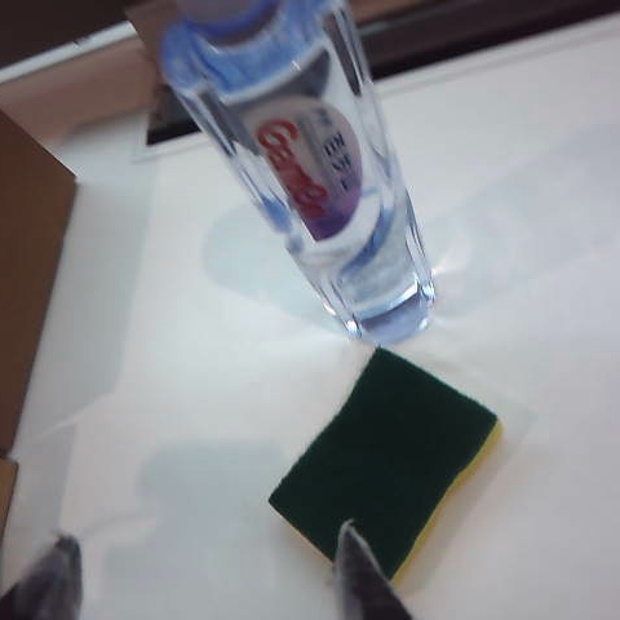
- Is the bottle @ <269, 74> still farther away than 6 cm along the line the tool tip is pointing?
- yes
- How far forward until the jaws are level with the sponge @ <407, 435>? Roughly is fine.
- 15 cm
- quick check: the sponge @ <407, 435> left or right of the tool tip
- right
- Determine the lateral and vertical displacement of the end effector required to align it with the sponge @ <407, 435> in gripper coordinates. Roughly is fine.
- 7 cm to the right, then 12 cm down
